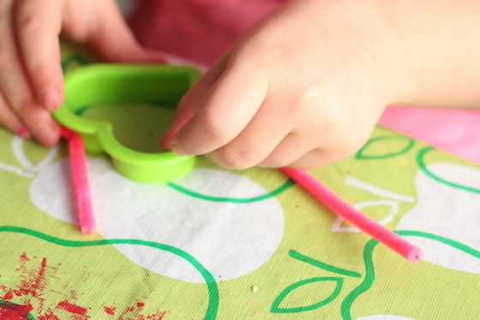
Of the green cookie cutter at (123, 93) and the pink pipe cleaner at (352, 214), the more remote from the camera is the green cookie cutter.
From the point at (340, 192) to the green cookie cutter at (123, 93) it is ten centimetres.
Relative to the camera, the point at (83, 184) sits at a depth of thirty-one centimetres.
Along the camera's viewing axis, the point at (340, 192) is thirty-two centimetres out.
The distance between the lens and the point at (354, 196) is thirty-two centimetres.
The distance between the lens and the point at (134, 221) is thirty centimetres.
